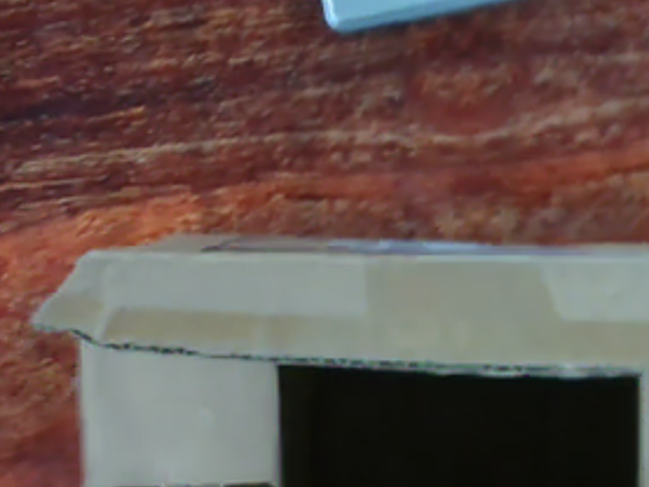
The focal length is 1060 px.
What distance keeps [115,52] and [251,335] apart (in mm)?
225

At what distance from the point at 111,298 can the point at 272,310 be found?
0.138ft

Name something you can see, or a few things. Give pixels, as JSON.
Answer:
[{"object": "box", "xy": [472, 347]}]

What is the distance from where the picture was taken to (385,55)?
0.43m

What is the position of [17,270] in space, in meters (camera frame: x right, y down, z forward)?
(-0.132, 0.012, 0.444)

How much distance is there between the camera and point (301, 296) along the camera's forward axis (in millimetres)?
263

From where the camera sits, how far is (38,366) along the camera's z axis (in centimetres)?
44.7

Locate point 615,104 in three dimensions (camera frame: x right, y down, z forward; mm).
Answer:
(112, -54, 428)

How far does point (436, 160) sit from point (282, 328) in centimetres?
19.9

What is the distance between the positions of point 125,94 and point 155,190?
0.04 metres

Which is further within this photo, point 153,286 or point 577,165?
point 577,165

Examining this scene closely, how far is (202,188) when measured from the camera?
1.437 ft

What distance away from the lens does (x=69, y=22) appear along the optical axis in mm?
434

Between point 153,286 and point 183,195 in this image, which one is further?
point 183,195

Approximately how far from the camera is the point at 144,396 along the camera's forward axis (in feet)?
0.98

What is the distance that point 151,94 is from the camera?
435mm

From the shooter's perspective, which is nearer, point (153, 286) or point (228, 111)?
point (153, 286)

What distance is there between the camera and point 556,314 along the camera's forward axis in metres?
0.26
